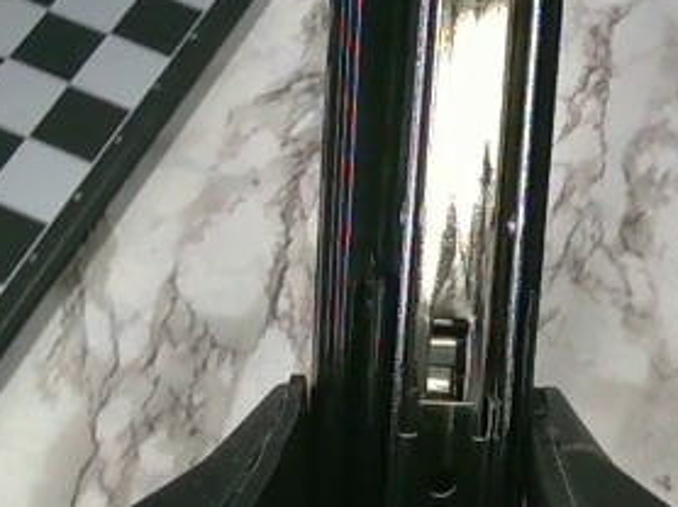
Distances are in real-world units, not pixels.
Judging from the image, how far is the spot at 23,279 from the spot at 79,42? 13.4 centimetres
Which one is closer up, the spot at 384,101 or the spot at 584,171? the spot at 384,101
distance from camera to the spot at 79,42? 50.4 centimetres
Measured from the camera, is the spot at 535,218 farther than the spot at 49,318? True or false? false
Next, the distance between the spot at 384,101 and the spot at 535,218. 2.5 centimetres
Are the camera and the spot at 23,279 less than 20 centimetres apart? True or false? false
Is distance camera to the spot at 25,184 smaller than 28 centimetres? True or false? false
